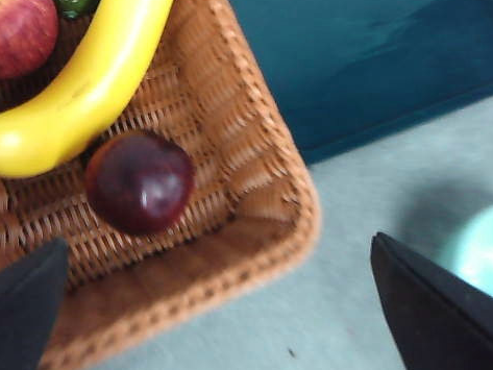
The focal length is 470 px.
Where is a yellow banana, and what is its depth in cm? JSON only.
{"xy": [79, 72], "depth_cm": 28.0}
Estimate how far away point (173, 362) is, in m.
0.289
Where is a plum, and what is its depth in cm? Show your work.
Location: (139, 181)
Edge pixels: (91, 158), (184, 205)
Size in pixels = sqrt((184 - 91)**2 + (205 - 158)**2) = 104 px
Real size ~ 5.7 cm
Distance from the camera = focal length * real size / size in pixels = 470 * 5.7 / 104 = 25.8 cm
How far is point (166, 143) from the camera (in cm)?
26.1
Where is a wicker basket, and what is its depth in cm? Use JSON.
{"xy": [240, 146], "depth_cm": 30.0}
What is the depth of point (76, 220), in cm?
29.2
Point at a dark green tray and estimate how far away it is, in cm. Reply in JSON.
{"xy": [380, 41], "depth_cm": 39.1}
